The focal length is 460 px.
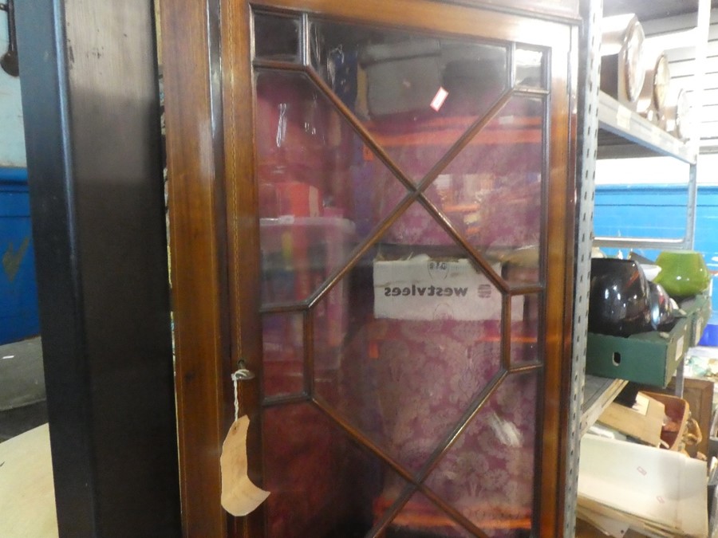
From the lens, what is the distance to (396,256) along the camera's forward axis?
1.76 ft

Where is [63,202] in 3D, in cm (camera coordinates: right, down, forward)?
(-24, -6, 38)

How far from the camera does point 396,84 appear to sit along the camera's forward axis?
525 mm

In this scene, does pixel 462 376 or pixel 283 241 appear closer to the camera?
pixel 283 241

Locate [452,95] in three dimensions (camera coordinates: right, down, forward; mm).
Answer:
(108, -201, 537)

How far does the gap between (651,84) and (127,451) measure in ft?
3.73

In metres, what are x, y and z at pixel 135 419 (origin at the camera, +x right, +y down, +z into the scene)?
(-0.21, 0.14, 0.44)

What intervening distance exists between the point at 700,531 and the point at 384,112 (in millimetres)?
949

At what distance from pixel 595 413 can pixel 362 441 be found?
0.42m

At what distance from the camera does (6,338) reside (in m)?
0.87

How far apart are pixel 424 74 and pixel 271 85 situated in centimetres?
18

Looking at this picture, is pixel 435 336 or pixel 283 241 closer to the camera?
pixel 283 241

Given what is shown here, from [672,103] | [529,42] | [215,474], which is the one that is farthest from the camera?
[672,103]

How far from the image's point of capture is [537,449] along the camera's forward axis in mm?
590

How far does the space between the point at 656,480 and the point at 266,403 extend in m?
0.98

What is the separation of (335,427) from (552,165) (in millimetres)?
394

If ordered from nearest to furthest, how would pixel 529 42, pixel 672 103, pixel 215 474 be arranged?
pixel 215 474, pixel 529 42, pixel 672 103

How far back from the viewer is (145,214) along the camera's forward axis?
17.1 inches

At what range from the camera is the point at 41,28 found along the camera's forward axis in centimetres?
38

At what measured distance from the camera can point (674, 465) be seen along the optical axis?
104cm

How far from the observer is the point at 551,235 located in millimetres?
556

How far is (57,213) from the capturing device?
1.27 feet
